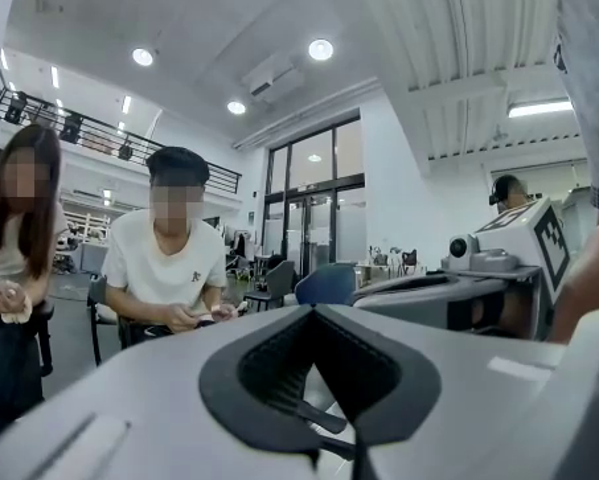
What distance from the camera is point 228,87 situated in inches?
185.59

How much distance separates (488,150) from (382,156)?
2055mm

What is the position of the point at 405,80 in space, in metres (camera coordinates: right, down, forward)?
(1.006, -1.505, 1.385)

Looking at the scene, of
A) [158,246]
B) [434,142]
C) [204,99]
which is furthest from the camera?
[204,99]

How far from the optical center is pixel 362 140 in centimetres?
401.4

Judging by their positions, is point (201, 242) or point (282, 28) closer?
point (201, 242)

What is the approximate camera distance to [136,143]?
4269mm

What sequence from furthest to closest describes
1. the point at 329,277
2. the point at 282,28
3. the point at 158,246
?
1. the point at 282,28
2. the point at 329,277
3. the point at 158,246

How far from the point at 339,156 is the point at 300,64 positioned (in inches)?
102.53

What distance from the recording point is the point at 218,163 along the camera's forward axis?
20.366 ft

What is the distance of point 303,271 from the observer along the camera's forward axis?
17.201ft

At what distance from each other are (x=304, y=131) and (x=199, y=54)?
360.3cm

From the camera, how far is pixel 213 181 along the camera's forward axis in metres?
6.11

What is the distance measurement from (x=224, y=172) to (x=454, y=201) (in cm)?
653.6

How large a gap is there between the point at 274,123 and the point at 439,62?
16.324 ft

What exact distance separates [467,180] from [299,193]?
404.0 centimetres

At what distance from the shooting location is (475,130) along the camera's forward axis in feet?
6.58

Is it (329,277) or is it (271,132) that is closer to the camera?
(329,277)

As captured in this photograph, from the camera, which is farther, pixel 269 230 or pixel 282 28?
pixel 269 230

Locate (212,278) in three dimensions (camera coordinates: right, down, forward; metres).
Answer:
(-0.354, 0.161, 0.795)

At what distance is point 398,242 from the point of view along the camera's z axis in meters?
3.49

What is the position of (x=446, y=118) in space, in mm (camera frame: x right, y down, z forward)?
(1923, -1540, 1921)

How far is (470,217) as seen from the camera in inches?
107.44
